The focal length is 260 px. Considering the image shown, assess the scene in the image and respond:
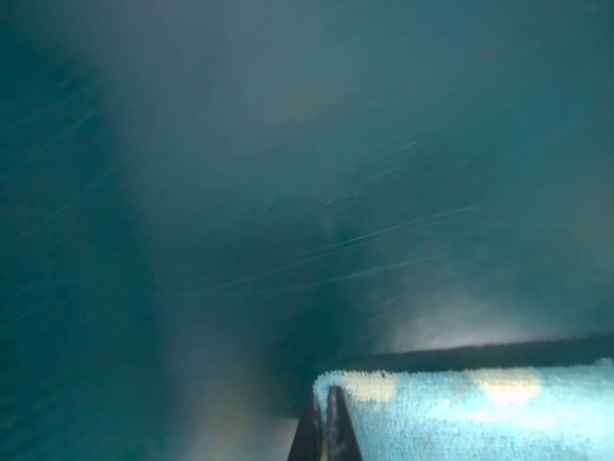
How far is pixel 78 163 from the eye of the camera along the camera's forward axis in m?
0.105

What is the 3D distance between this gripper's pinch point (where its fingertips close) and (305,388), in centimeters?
0.6

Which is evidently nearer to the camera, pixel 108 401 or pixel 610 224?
pixel 610 224

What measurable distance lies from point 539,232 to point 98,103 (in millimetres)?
161

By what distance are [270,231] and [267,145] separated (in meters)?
0.028

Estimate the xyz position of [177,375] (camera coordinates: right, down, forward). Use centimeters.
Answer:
(-5.0, 5.2, 9.9)

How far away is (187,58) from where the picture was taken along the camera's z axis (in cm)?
9.8

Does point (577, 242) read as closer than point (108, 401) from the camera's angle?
Yes

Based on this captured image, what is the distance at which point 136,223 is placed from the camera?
10.1 cm

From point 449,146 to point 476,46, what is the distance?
0.030 m

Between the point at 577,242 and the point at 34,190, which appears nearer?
the point at 577,242

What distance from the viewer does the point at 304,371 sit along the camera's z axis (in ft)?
0.300

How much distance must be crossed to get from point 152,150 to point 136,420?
0.321 feet

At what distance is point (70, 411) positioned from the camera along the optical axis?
10.5 centimetres

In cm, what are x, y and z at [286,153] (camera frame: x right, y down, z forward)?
(-0.7, -2.5, 9.3)

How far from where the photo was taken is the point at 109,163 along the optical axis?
0.103 metres

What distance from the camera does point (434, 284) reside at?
0.085 m

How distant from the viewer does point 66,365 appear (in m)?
0.106

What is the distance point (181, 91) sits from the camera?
0.099m

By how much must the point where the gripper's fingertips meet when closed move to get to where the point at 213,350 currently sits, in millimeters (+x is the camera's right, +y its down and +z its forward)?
(-39, -16, 7)

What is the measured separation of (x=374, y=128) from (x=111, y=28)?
0.101 metres

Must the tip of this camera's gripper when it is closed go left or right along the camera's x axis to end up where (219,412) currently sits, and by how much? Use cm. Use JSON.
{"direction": "left", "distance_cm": 3.8}

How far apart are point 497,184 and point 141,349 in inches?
5.52

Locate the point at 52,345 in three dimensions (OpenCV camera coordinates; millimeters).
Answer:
(-102, 43, 106)

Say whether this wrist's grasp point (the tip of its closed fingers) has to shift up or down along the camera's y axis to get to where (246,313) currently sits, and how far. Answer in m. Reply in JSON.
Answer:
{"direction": "up", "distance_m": 0.029}
